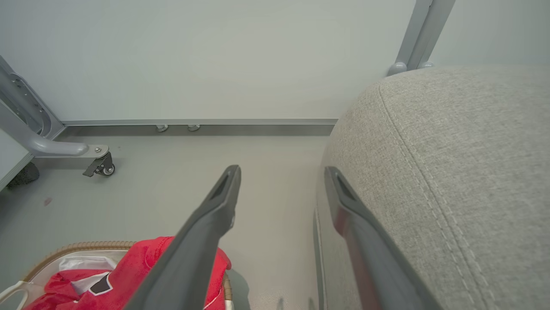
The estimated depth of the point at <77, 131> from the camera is 705 mm.
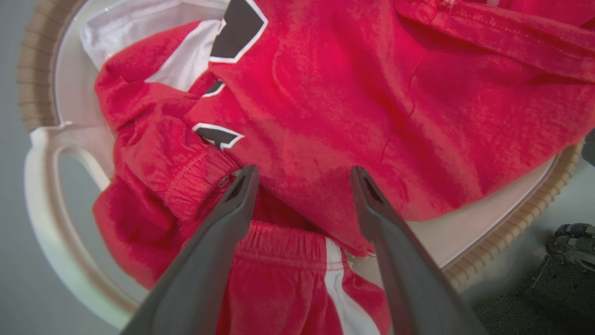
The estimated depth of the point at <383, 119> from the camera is 157 mm.
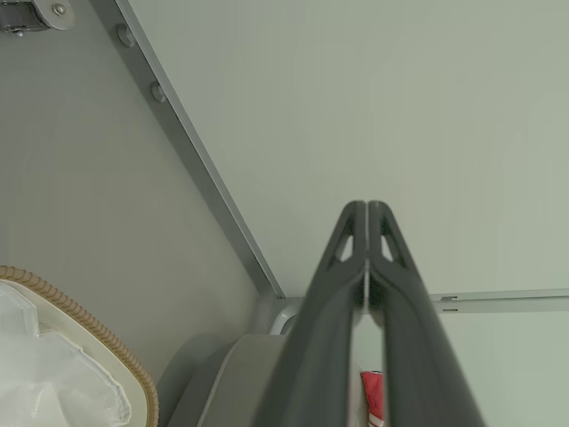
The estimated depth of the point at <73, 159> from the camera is 589 mm.
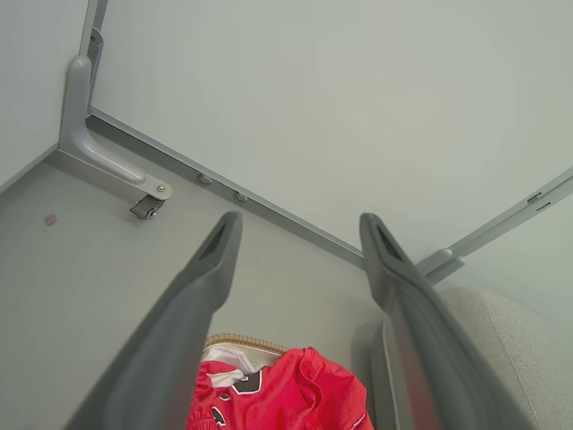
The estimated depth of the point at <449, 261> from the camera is 855 mm.
